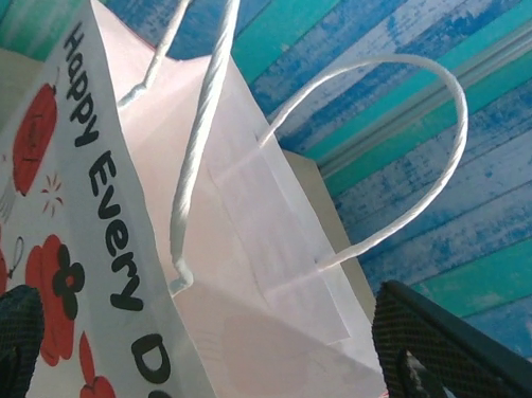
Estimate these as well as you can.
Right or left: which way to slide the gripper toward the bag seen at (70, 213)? I'm going with left.
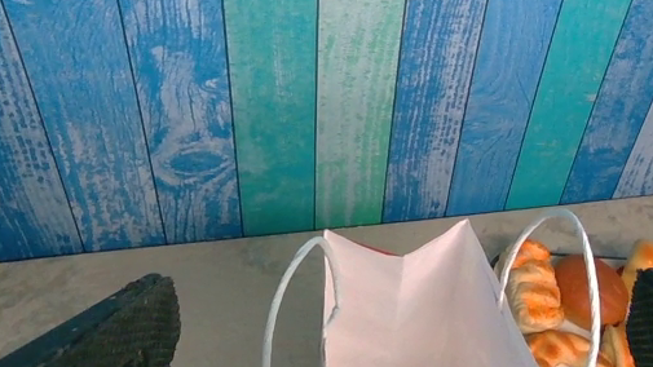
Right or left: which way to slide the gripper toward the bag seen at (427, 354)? I'm going with right.
